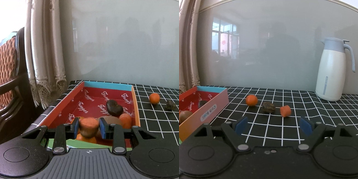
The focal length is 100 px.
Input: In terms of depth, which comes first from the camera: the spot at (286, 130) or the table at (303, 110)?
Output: spot at (286, 130)
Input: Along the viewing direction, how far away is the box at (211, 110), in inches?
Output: 9.8
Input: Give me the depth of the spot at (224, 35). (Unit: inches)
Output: 19.0
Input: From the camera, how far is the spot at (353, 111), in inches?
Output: 11.2
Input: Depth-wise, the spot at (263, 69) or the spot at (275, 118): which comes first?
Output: spot at (275, 118)
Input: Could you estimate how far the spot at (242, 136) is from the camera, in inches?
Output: 8.3
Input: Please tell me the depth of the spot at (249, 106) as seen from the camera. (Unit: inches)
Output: 13.4
